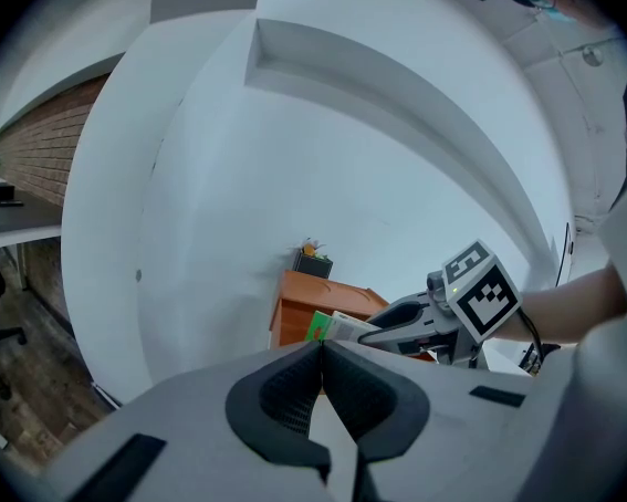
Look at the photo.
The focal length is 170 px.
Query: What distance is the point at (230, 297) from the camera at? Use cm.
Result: 49.5
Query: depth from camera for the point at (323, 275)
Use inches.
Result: 16.8
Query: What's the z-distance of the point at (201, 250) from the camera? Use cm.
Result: 46.5
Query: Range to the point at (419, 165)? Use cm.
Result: 51.9
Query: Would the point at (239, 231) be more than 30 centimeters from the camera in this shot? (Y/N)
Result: Y
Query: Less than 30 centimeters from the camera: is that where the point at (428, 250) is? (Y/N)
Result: N
